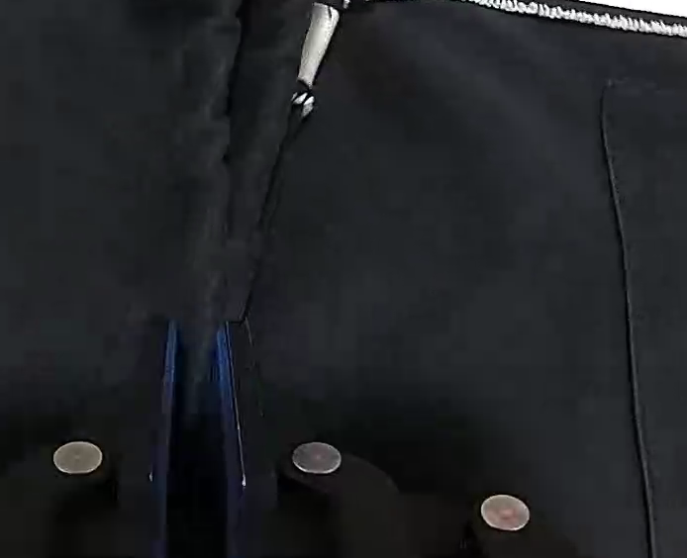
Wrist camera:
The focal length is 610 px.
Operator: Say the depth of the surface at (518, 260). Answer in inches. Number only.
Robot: 5.6
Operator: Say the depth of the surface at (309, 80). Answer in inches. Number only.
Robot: 5.9
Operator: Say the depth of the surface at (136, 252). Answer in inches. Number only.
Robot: 5.3
